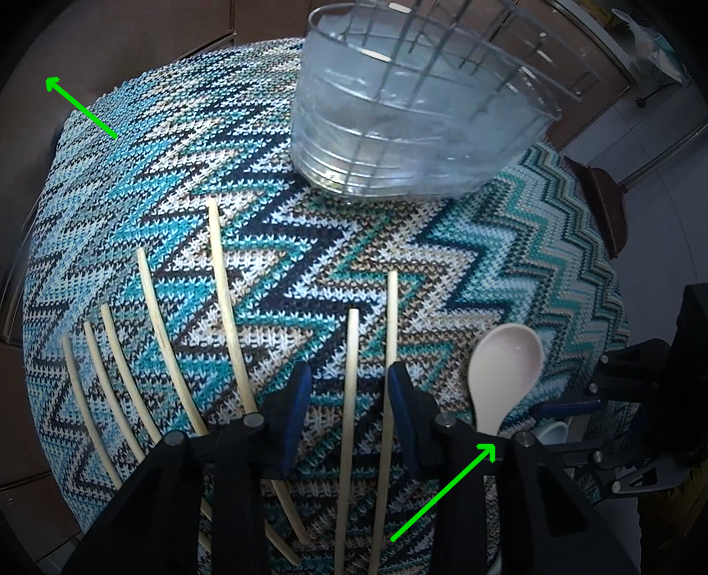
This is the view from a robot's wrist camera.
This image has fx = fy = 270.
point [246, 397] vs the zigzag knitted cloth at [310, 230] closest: point [246, 397]
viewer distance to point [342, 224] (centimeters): 14.6
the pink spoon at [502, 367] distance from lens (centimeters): 13.2
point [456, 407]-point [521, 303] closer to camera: point [456, 407]
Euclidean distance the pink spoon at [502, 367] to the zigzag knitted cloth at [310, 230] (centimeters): 13.1
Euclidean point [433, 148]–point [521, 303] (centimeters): 12.3
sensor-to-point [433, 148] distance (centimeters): 10.9
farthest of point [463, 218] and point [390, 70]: point [463, 218]
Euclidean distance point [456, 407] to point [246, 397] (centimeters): 11.0
